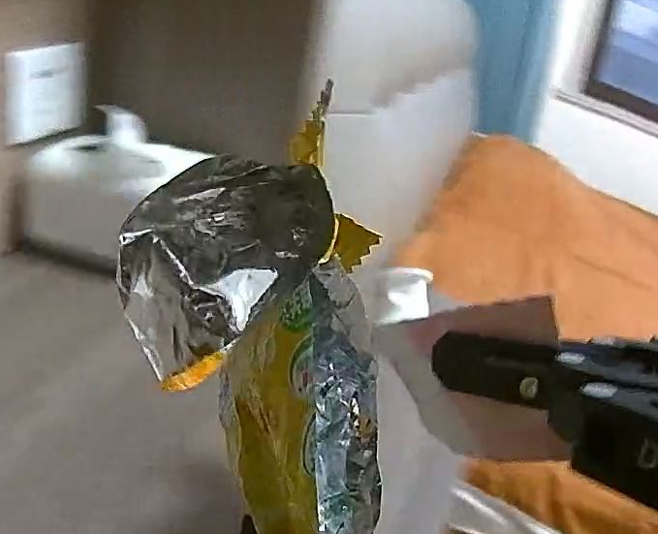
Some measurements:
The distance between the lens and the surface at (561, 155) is 231 centimetres.
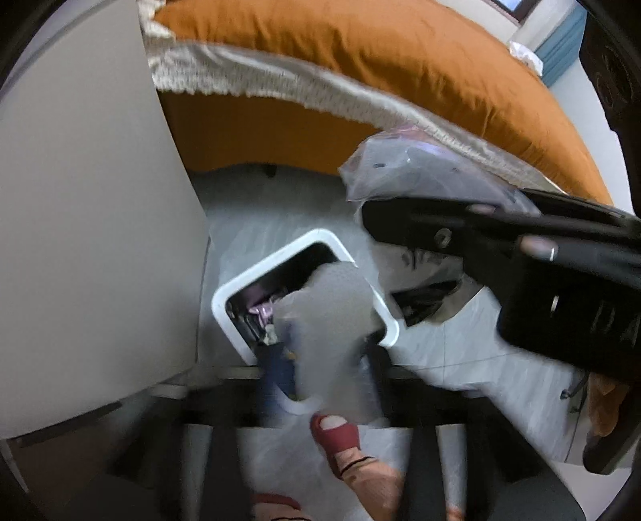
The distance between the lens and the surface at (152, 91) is 16 centimetres.
